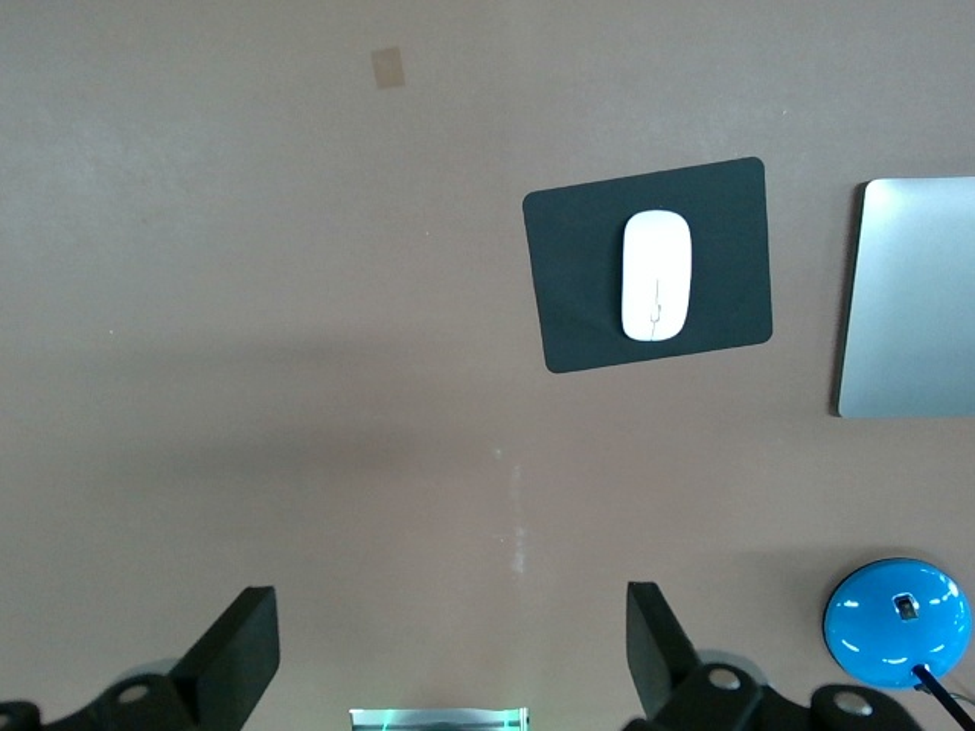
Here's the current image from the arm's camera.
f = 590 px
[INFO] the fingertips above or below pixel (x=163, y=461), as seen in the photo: below
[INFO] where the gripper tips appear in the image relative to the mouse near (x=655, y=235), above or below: below
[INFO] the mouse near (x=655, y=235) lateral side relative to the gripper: right
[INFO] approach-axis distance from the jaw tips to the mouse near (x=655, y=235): 35.0 cm
